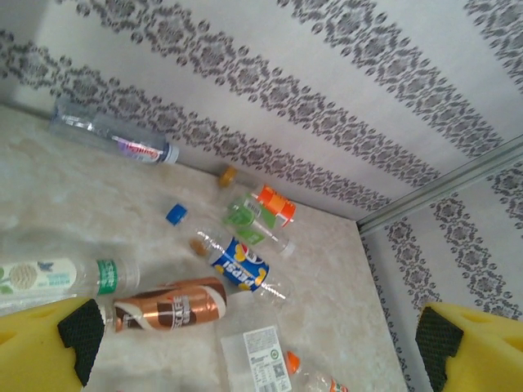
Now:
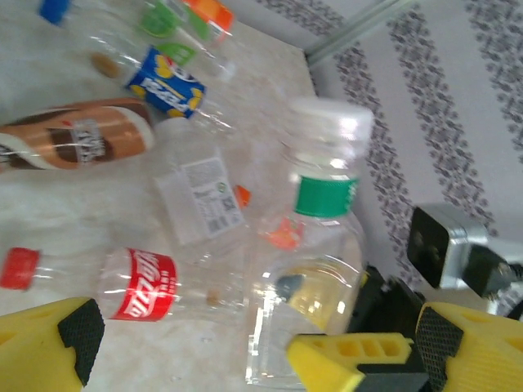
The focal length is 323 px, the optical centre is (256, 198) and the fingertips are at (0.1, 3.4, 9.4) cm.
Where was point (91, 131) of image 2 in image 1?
[184, 304]
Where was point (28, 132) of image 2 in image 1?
[144, 303]
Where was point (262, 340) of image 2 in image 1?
out of view
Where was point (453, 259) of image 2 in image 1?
out of view
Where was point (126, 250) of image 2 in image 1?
out of view
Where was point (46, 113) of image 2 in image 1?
[158, 291]
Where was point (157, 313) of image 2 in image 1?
out of view
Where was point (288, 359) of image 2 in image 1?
out of view
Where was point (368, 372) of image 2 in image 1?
out of view
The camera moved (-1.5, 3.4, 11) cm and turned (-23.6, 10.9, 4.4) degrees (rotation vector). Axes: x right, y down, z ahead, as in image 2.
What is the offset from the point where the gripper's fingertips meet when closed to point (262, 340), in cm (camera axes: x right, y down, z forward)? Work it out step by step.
In image 1: out of view, so can't triangulate
Depth ≈ 16.9 cm
Right of the camera = (x - centre x) × depth / focal length = (262 - 256) × 16.9 / 323 = 0.3 cm
Down from the camera = (y - centre y) × depth / focal length = (340 - 198) × 16.9 / 323 = 7.4 cm
From the fingertips = (right, down, depth) - fingertips = (0.3, 7.4, 16.9) - (0.1, 3.4, 9.4) = (0.2, 4.0, 7.5) cm
Between the fingers? no
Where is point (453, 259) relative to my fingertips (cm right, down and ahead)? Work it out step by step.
In image 1: out of view, so can't triangulate
Depth ≈ 17.7 cm
Right of the camera ≈ 11.0 cm
Down from the camera ≈ 3.4 cm
From the fingertips = (right, down, depth) - fingertips = (11.0, 3.4, 17.7) - (0.1, 3.4, 9.4) = (10.9, 0.0, 8.3) cm
Between the fingers? no
